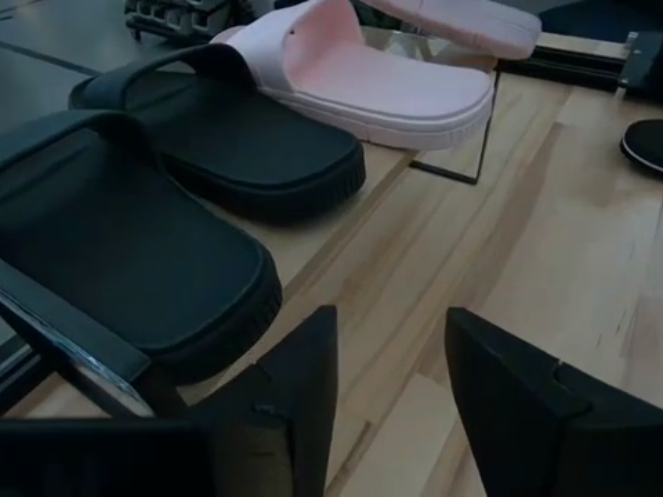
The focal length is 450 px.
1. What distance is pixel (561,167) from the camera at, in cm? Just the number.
50.6
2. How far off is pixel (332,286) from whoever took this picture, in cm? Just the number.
41.1
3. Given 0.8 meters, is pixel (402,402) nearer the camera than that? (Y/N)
Y.
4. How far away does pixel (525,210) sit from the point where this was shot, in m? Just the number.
0.460
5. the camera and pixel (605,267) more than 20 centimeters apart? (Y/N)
Y.
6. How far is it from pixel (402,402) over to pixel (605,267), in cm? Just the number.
23.3
